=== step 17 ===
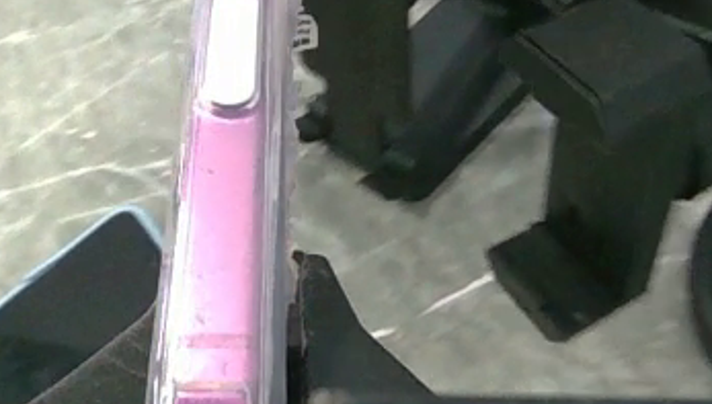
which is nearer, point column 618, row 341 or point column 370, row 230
point column 618, row 341
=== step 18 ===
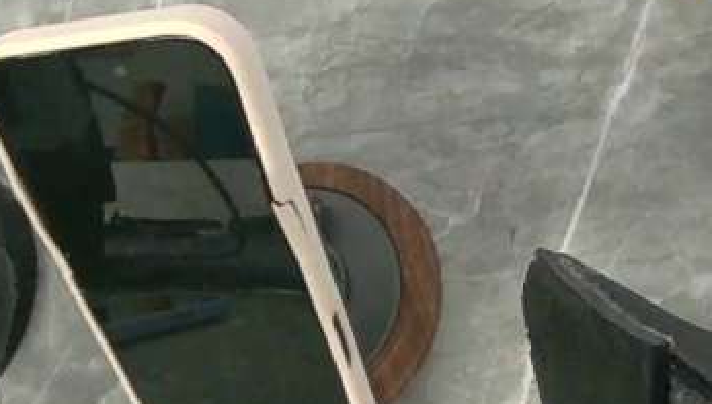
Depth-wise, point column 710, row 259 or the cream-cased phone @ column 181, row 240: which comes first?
cream-cased phone @ column 181, row 240
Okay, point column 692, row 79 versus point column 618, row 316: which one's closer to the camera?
point column 618, row 316
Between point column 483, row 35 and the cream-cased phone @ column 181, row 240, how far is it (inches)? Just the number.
5.9
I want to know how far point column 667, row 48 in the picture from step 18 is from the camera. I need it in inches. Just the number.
11.8
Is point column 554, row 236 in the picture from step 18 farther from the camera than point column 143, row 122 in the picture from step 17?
No
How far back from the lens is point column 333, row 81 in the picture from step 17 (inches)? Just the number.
14.4
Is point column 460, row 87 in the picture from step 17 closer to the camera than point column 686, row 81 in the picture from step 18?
No
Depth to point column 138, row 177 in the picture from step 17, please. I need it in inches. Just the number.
17.1
